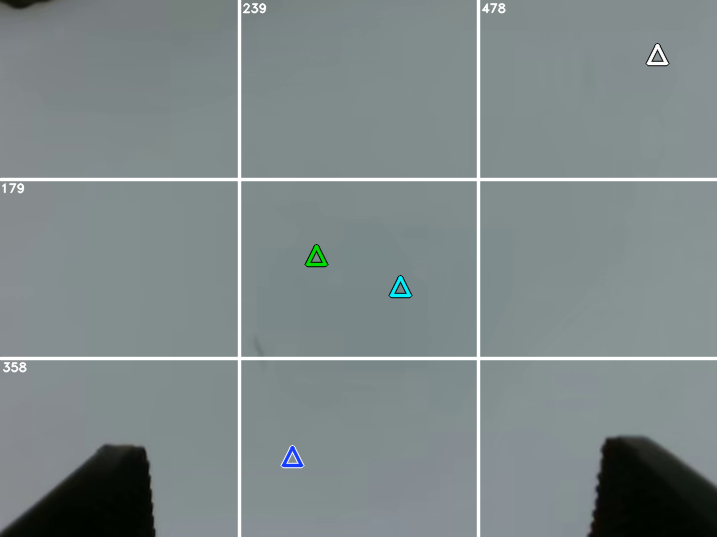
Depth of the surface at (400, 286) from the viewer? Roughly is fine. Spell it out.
Thirty-eight centimetres
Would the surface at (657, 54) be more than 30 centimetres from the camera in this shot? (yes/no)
Yes
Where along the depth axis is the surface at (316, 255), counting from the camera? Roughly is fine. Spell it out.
Thirty-eight centimetres
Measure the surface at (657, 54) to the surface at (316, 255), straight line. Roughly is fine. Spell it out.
Eighteen centimetres
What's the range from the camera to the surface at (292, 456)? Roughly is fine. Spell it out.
Thirty-seven centimetres
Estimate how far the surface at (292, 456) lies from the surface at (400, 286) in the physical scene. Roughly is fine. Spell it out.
Nine centimetres
